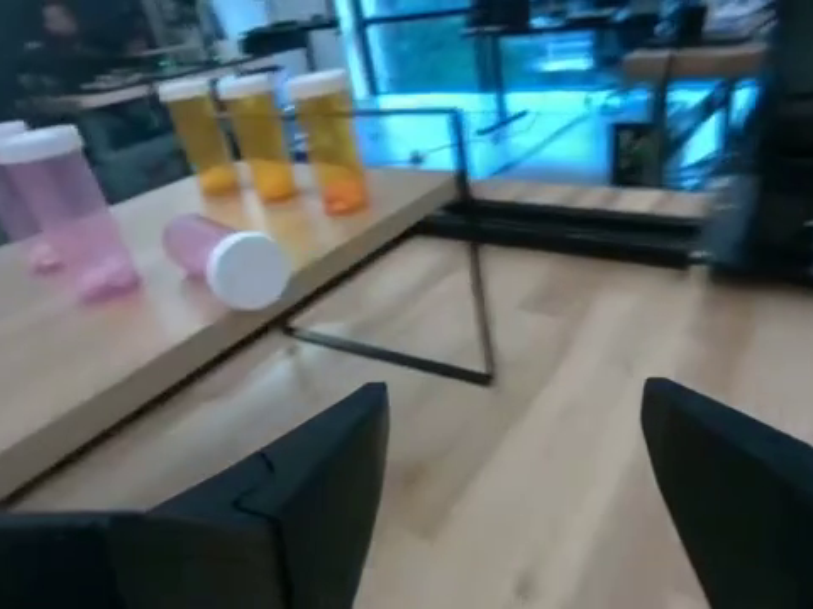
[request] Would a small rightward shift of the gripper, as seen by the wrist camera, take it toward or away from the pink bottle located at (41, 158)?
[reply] Away from.
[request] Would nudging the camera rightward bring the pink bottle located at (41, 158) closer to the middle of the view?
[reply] No.
